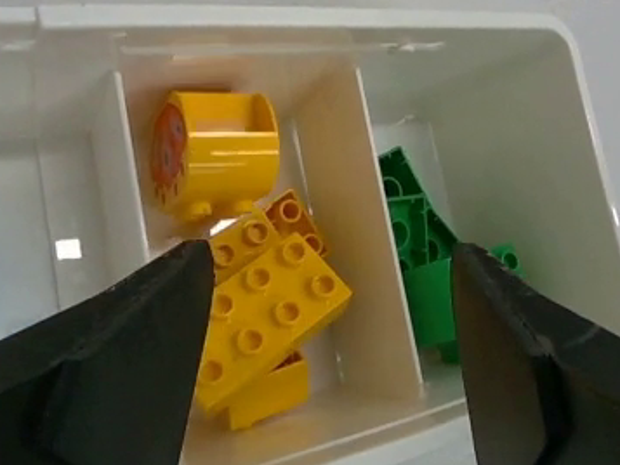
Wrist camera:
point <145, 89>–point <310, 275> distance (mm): 86
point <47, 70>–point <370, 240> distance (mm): 124
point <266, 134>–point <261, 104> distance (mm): 11
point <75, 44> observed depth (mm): 195
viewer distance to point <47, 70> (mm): 207
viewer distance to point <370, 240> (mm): 256
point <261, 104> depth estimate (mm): 235
